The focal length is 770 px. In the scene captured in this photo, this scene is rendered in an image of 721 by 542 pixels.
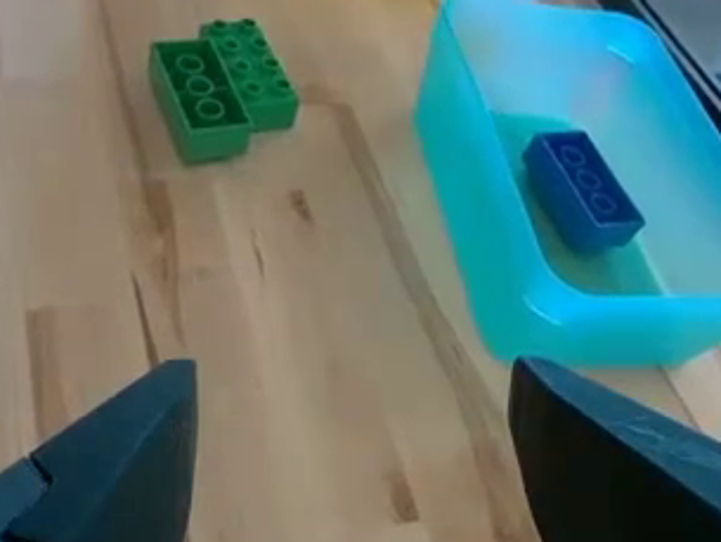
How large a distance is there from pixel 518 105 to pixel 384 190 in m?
0.11

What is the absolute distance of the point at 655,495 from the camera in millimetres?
76

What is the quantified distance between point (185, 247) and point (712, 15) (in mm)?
2619

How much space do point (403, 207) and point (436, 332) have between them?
72mm

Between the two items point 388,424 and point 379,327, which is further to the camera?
point 379,327

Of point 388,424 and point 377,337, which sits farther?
point 377,337

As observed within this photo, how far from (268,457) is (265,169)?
0.486 ft

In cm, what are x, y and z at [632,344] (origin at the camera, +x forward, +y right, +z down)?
(33.2, 11.3, 3.1)

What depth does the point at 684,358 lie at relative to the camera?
0.36m

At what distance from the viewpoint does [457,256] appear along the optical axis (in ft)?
1.22

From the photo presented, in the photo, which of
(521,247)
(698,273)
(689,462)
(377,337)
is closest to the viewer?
(689,462)

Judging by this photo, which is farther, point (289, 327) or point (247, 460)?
point (289, 327)

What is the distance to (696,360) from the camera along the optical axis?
0.38 m

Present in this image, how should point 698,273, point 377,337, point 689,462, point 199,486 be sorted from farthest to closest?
point 698,273 > point 377,337 > point 199,486 > point 689,462

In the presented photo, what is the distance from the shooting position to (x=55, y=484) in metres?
0.07

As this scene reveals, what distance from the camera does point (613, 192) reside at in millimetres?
395

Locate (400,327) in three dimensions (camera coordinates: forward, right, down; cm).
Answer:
(33.9, 1.7, 2.5)

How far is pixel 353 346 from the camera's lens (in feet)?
1.07

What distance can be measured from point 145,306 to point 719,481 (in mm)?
263

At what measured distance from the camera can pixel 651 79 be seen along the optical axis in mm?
415

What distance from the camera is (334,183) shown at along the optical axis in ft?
1.25

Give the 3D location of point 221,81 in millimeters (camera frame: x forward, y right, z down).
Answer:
(372, -68, -92)

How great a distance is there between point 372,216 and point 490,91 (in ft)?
0.37
